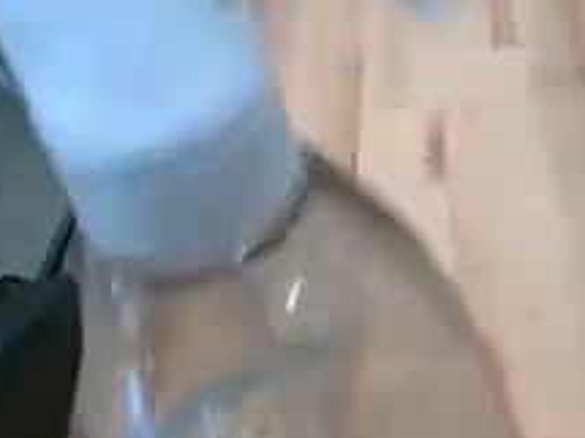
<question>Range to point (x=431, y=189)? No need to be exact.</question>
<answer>That's 42 centimetres.</answer>
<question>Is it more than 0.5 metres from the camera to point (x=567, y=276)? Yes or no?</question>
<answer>No</answer>
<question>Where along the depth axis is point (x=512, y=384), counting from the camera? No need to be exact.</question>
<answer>It's 32 centimetres away.</answer>
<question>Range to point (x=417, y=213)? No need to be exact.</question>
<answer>Somewhere near 41 centimetres.</answer>
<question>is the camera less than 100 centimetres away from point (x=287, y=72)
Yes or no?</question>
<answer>Yes</answer>
